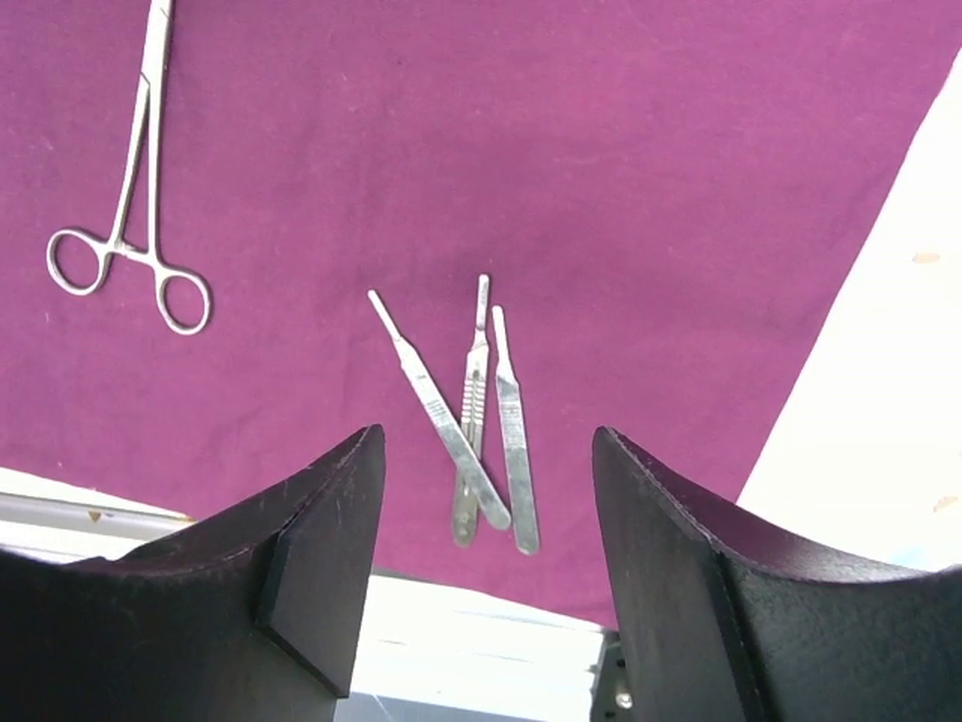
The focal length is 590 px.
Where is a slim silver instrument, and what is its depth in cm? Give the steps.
Pixel: (496, 512)
Edge pixels: (369, 290), (505, 528)
Span in pixels = sqrt((505 - 369)**2 + (528 - 290)**2) = 274 px
True span ~ 12.7 cm
Depth = focal length * true span / span in pixels = 590 * 12.7 / 274 = 27.3 cm
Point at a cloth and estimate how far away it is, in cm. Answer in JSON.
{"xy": [663, 173], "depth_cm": 21.0}
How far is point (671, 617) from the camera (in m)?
0.085
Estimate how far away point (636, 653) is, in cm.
10.4
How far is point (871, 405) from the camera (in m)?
0.240
